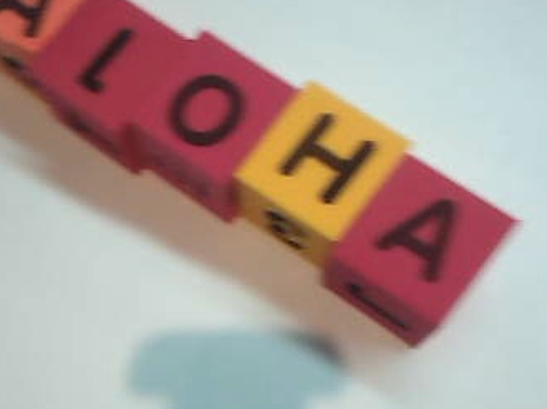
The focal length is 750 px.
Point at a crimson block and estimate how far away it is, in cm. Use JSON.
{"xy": [113, 50], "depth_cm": 31.0}
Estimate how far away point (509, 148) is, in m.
0.339
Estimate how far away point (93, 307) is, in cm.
34.1
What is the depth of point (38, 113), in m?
0.365
